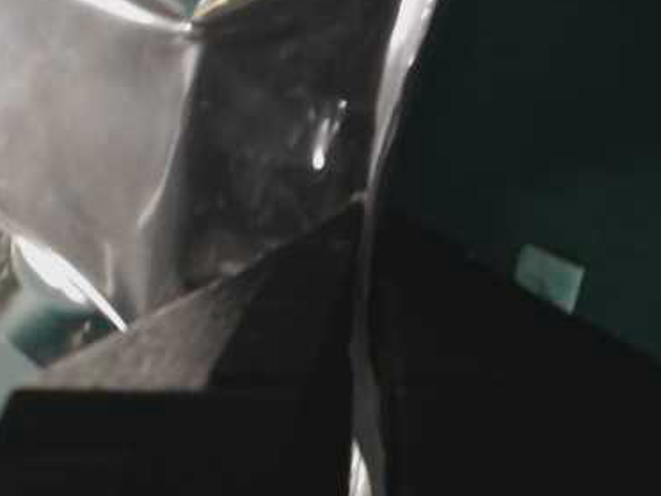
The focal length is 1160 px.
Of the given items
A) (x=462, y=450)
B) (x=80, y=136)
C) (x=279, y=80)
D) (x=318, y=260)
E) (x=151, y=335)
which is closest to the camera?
(x=462, y=450)

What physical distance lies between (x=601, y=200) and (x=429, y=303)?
0.04 meters

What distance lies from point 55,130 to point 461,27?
9.3 centimetres

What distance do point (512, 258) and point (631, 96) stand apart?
1.11 inches

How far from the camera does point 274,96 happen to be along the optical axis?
7.11 inches

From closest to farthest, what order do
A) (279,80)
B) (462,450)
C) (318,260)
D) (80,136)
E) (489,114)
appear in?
(462,450), (318,260), (489,114), (279,80), (80,136)

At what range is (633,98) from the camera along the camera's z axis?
0.14 meters

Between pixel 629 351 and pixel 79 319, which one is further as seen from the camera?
pixel 79 319

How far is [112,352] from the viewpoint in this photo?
10.0 cm

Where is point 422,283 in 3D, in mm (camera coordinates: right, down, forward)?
(9, 4, 118)

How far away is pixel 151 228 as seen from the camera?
201 millimetres

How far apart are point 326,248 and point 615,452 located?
58mm

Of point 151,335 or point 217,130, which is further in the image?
point 217,130

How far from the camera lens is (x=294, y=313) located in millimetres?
111

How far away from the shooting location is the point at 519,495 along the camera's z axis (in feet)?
0.26

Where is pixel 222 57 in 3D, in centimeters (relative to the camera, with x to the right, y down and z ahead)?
(-1.7, -3.0, 18.1)

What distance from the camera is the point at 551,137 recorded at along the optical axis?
0.479 feet

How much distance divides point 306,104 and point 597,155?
5.3cm

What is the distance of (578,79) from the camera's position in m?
0.14

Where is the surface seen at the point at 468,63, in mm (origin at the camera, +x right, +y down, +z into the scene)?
(18, -24, 152)

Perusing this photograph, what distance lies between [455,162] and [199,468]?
8.4 cm

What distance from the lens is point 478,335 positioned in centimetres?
10.3

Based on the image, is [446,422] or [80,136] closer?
[446,422]
